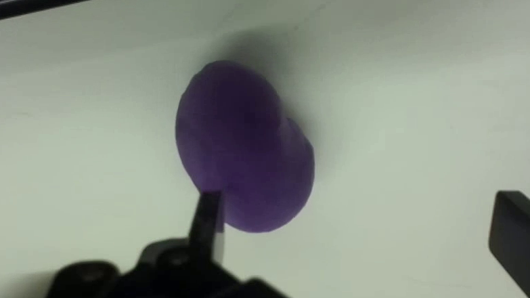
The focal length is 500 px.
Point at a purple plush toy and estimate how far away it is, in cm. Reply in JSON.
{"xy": [244, 149], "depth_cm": 22.3}
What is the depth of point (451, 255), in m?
0.293
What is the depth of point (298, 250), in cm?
30.7
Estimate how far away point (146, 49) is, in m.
0.281
